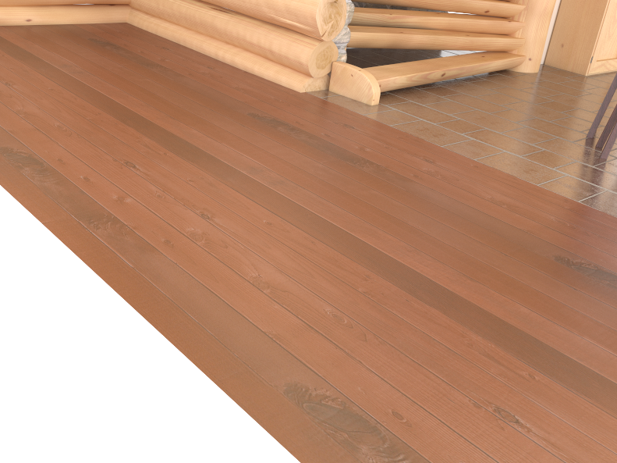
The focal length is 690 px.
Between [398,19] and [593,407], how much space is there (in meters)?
5.55

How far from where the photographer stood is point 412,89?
22.3 feet

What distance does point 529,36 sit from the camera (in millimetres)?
8082

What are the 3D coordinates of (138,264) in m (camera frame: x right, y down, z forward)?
(-0.77, 0.15, 3.13)

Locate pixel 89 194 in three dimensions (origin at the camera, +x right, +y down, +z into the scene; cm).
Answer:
(-119, -20, 372)

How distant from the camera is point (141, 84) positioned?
227 inches

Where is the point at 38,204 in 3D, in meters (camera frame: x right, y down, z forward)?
(-1.40, -0.14, 3.54)

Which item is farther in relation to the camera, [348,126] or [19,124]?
[348,126]

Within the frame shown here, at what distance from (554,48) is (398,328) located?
6943 mm

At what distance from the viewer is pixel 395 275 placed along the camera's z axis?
11.0 ft

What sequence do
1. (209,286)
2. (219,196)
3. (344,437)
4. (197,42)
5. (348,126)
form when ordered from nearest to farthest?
(344,437), (209,286), (219,196), (348,126), (197,42)

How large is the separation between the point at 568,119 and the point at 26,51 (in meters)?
5.07

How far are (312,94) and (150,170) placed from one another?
2.40 meters

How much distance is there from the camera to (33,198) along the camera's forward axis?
3.59 meters

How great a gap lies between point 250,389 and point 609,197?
3.28 m

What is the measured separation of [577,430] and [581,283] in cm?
119

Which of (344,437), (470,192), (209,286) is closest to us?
(344,437)

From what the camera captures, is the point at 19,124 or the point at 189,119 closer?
the point at 19,124

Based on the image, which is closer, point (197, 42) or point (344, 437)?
point (344, 437)

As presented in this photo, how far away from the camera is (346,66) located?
6.13 m

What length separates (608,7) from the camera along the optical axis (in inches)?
322

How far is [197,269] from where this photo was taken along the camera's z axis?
10.4 feet

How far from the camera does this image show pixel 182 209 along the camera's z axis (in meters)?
3.70
